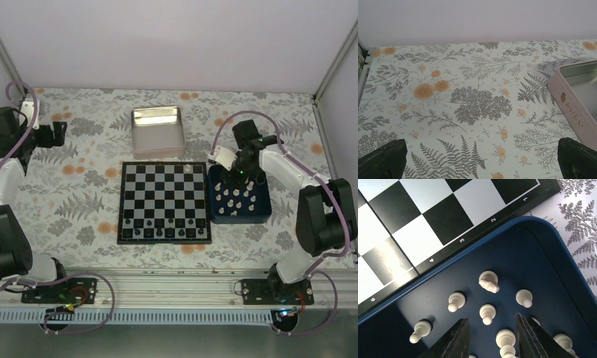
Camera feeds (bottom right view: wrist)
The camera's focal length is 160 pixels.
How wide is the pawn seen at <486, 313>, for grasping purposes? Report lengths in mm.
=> 16mm
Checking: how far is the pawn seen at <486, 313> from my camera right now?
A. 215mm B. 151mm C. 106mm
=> B
